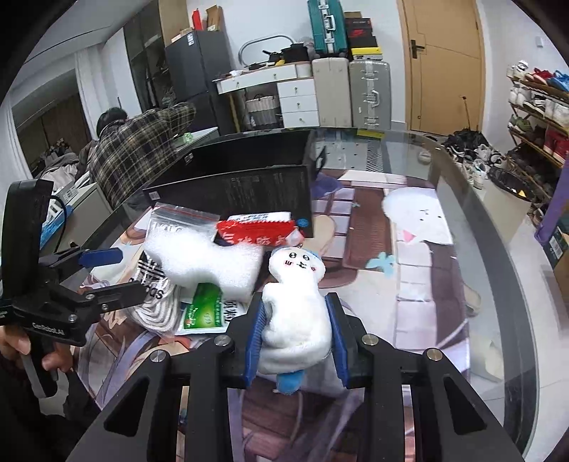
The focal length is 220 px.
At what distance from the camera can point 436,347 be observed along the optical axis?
0.114 metres

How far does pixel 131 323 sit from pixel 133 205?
1.020 ft

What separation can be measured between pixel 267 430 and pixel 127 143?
97.6cm

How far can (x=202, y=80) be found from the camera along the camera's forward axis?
1.592 meters

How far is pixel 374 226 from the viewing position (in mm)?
208

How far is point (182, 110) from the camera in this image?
724mm

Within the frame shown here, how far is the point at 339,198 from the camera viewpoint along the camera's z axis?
251mm

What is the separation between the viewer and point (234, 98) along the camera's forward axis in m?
1.919

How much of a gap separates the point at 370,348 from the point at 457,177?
36.0 centimetres

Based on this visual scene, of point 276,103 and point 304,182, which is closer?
point 304,182

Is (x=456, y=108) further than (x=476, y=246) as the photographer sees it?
Yes

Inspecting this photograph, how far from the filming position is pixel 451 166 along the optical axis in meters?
0.313

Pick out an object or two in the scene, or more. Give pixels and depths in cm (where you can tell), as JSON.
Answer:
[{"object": "glass table", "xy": [479, 227]}, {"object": "plaid shirt", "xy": [139, 149], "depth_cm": 63.4}, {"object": "white plush toy", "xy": [297, 302], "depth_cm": 10.0}]

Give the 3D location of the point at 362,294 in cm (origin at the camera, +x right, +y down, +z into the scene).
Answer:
(5.1, 3.6, 15.6)

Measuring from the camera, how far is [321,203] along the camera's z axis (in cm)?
24.9

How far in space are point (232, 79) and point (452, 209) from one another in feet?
7.261

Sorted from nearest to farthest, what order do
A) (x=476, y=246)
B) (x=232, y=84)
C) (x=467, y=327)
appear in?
(x=467, y=327)
(x=476, y=246)
(x=232, y=84)

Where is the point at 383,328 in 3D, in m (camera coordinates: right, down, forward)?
(0.061, 0.057, 0.133)
